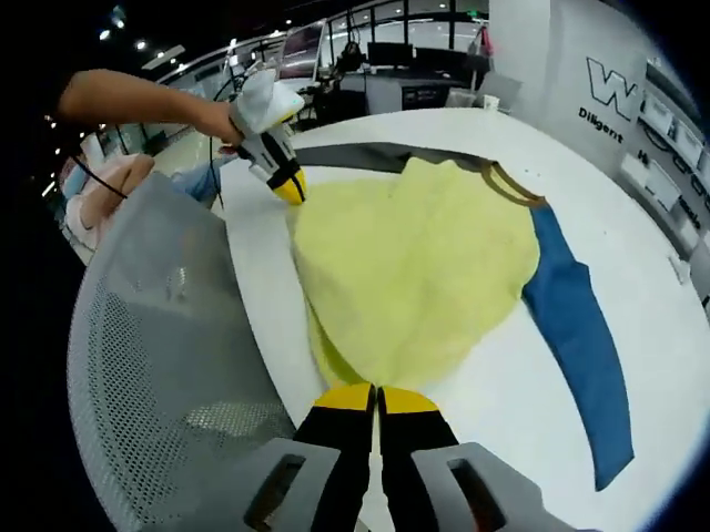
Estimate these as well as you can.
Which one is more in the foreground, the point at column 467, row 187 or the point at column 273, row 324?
The point at column 273, row 324
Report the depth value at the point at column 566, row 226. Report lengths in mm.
297 mm
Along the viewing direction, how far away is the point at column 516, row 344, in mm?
195 mm
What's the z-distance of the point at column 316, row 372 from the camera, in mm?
191 mm
